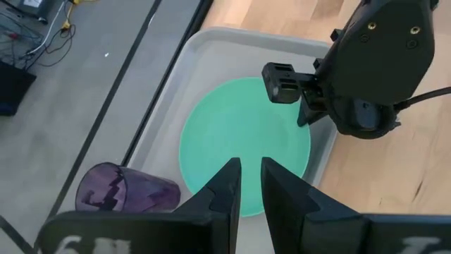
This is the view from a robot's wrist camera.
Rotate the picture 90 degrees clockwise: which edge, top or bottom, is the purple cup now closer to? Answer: top
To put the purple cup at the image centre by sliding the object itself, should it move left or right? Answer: right
